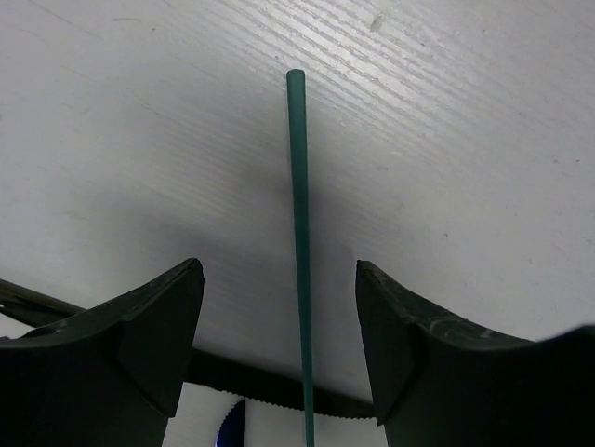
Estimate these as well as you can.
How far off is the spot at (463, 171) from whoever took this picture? 5.9 in
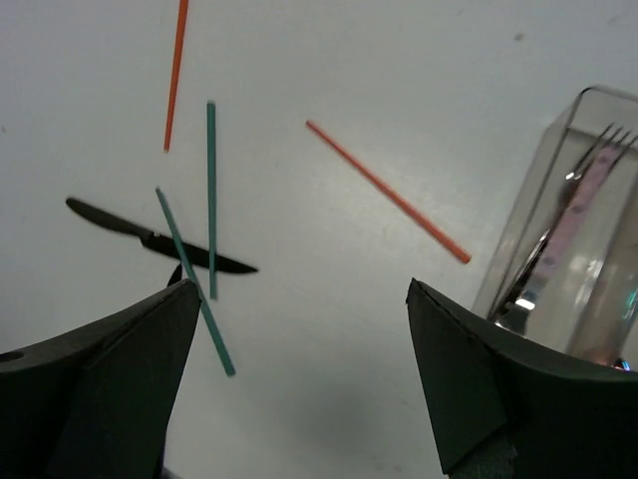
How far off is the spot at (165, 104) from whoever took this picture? 15.6 in
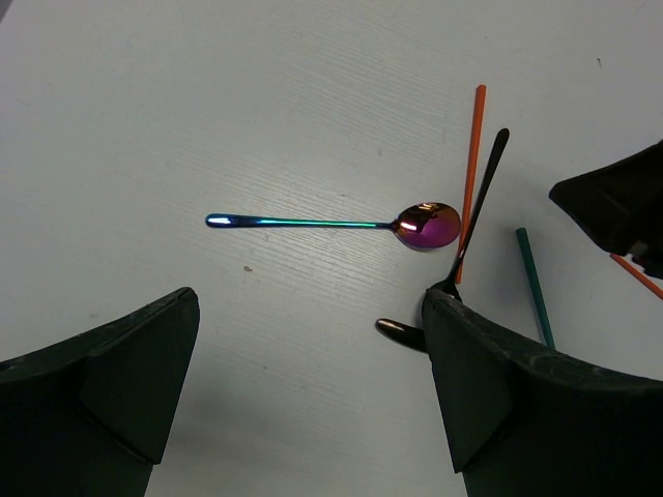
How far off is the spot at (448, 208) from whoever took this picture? 13.3 in
